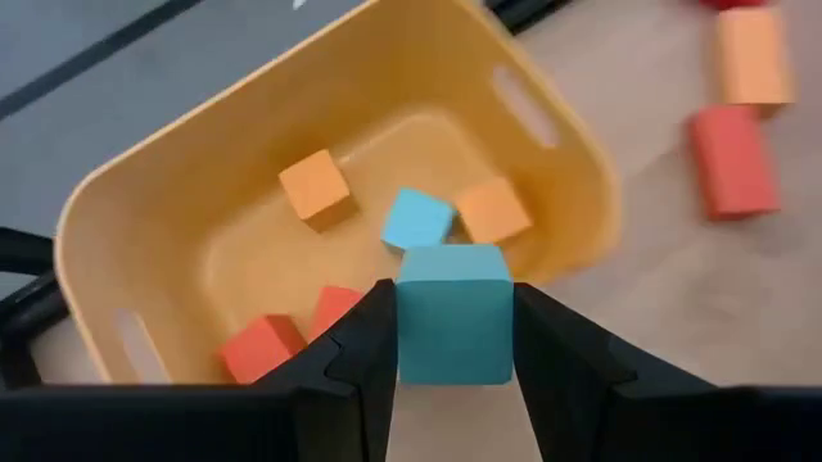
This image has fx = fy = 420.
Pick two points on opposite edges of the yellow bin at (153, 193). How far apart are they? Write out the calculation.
Physical span ≈ 21.5 cm
Edge pixels: (57, 267), (565, 107)
Span in the image = √((565 − 57)² + (267 − 107)²) = 533 px
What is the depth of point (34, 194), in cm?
119.4
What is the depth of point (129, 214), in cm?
19.3
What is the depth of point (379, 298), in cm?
9.4
